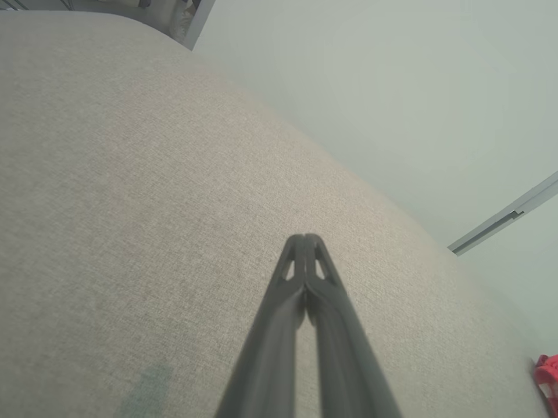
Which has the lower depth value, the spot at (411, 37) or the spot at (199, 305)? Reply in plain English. The spot at (199, 305), I think.
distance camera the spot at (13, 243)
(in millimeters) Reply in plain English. 153 mm or so.
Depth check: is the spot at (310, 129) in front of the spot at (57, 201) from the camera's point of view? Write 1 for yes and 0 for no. 0
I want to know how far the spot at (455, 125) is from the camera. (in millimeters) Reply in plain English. The spot at (455, 125) sits about 691 mm away.
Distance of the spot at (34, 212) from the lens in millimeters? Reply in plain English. Depth: 167 mm.
